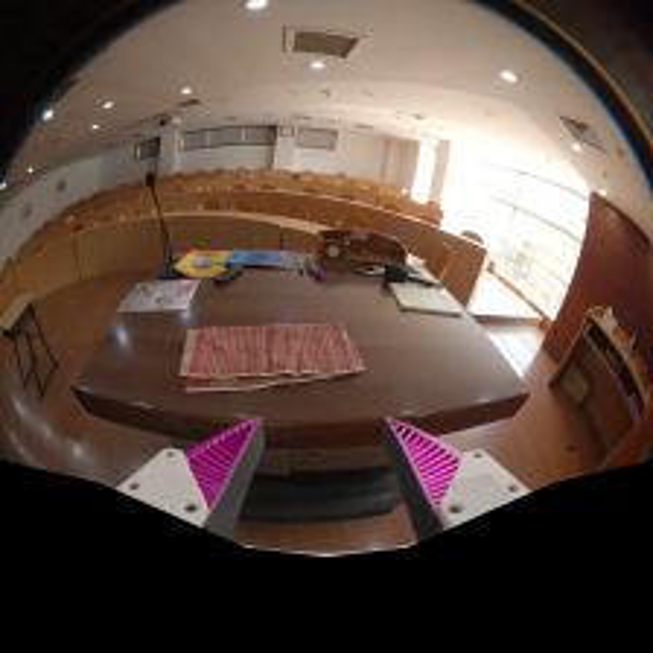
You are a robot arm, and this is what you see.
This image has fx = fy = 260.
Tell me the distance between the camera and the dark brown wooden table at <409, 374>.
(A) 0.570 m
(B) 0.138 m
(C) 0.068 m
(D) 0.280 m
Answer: A
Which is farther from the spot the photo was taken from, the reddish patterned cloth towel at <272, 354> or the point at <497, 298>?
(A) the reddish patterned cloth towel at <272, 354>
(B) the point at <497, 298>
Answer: B
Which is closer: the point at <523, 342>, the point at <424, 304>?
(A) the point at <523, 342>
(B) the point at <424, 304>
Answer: B
